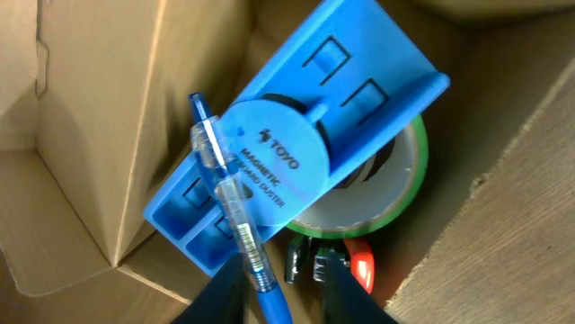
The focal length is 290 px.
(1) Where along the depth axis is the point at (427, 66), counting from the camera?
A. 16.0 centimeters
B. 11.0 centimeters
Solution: B.
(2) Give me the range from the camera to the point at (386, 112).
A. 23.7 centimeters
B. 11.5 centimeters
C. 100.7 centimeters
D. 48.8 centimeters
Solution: B.
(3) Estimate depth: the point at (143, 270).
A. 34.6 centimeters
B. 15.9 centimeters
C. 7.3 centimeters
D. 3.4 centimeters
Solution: B.
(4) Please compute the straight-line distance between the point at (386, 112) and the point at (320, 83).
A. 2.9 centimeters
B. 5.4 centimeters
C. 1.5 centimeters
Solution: A.
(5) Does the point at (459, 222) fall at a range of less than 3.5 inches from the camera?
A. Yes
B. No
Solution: B.
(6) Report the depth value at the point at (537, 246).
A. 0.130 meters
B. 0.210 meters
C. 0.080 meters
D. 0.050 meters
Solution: B.
